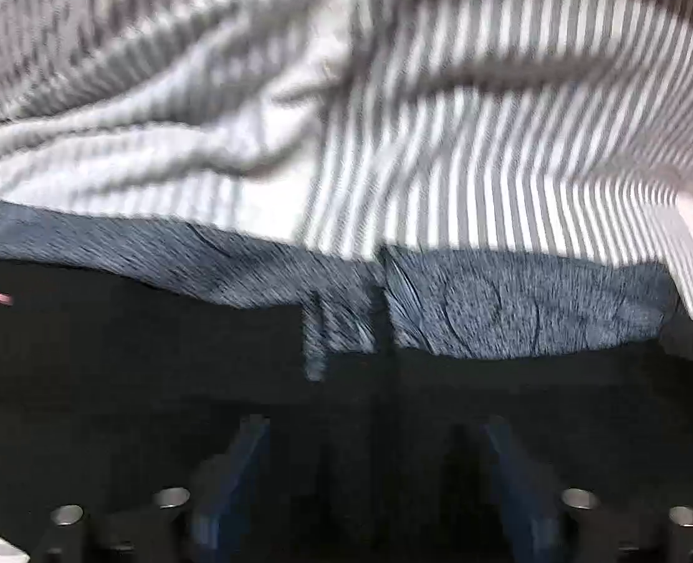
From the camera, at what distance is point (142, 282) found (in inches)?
7.22

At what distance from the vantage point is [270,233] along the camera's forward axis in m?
0.227

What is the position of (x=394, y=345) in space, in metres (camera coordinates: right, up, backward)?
(0.023, -0.031, -0.181)

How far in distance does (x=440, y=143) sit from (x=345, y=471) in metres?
0.193

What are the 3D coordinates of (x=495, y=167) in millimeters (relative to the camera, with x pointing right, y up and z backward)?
(98, 78, -237)

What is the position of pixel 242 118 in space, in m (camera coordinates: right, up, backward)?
(-0.068, 0.106, -0.229)

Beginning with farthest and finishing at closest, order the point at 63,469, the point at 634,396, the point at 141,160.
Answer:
the point at 141,160, the point at 634,396, the point at 63,469

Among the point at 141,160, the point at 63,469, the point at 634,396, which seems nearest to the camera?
the point at 63,469

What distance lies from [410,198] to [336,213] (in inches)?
1.81

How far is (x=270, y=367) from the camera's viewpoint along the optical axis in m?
0.169

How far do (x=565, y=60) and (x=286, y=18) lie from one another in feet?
0.568

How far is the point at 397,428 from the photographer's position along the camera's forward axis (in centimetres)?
15.9

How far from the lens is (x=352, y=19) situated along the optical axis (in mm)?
178

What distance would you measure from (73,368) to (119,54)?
0.626 ft

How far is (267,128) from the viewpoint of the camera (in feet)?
0.720

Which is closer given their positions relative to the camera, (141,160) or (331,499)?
(331,499)

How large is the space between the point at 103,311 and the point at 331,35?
19.5cm

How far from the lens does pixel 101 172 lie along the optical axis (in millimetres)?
207

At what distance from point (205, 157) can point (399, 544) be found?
8.97 inches

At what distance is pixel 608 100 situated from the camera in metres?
0.207

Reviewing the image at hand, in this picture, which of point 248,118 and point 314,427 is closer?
point 314,427

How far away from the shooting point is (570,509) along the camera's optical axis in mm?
64
